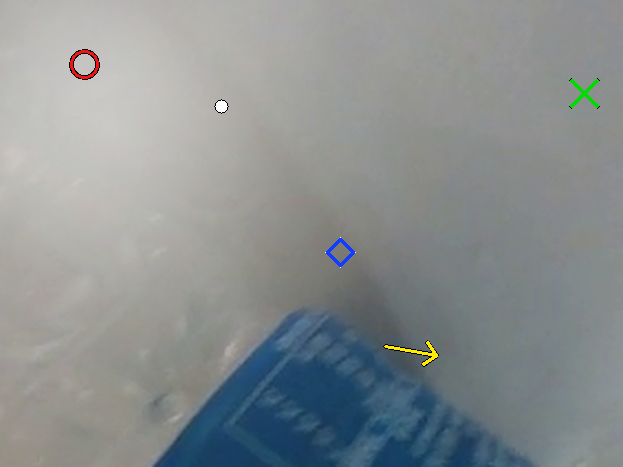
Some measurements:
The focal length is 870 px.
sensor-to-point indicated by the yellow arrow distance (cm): 13
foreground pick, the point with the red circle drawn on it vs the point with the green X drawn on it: point with the green X drawn on it
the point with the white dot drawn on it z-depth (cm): 13
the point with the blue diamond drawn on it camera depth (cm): 13
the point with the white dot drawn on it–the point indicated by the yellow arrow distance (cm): 5
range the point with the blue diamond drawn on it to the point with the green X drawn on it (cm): 4
